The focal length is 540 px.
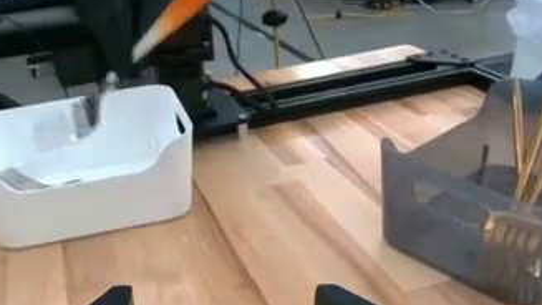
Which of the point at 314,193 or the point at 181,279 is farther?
the point at 314,193

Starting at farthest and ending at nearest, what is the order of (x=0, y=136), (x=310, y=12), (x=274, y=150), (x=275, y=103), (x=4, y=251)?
1. (x=310, y=12)
2. (x=275, y=103)
3. (x=274, y=150)
4. (x=0, y=136)
5. (x=4, y=251)

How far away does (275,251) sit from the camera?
16.92 inches

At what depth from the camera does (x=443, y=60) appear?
0.76m

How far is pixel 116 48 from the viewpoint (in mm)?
319

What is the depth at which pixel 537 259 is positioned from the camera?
0.36 metres

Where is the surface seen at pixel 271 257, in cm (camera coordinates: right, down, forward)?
(-0.1, 8.3, 42.1)

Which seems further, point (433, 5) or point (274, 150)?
point (433, 5)

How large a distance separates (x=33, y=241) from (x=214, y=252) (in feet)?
0.51

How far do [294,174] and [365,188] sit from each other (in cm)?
6.9

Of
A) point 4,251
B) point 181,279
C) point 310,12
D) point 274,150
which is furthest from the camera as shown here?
point 310,12

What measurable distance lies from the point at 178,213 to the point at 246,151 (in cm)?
14.2

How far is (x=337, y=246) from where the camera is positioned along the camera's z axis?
1.426 feet

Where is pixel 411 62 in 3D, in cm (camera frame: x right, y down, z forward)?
(17.9, -11.5, 75.9)

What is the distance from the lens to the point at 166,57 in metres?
0.59

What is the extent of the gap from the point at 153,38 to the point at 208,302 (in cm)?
18.5

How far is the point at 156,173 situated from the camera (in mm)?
439

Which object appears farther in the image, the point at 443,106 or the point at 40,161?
the point at 443,106

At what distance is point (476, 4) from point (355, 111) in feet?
13.30

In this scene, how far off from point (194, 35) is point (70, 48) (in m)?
0.47

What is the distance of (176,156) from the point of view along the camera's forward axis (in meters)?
0.44

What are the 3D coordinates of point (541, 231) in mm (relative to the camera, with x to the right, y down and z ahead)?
(159, 49, 347)

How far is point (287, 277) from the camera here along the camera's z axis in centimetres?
40.0
